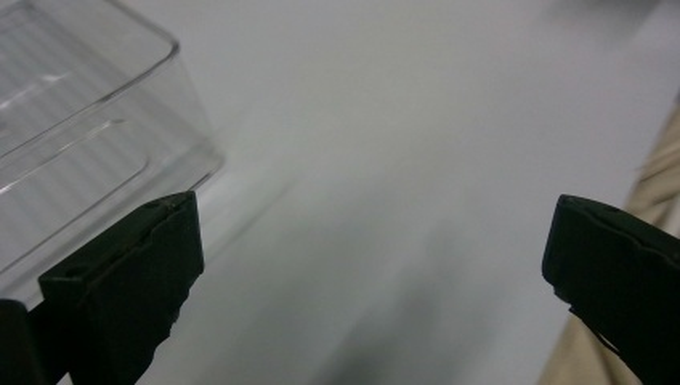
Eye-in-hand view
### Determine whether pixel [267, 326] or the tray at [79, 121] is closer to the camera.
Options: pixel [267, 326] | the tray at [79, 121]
pixel [267, 326]

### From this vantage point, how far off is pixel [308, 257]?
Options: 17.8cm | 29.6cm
17.8cm

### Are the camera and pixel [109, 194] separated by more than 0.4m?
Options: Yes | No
No

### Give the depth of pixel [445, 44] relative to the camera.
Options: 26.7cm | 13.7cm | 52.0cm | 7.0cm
26.7cm

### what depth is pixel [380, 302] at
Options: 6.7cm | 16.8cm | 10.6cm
16.8cm

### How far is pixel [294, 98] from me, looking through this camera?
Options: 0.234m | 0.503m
0.234m

